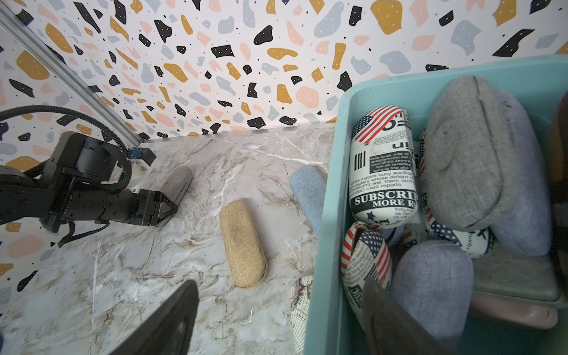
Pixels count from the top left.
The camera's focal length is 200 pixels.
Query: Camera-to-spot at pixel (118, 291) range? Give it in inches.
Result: 15.6 in
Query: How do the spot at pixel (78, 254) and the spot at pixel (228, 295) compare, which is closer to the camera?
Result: the spot at pixel (228, 295)
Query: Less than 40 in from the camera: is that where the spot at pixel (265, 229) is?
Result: yep
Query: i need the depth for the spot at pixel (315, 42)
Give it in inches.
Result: 15.9 in
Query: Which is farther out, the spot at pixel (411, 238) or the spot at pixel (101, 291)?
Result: the spot at pixel (101, 291)
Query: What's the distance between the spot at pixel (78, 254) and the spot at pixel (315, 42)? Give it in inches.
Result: 28.7 in
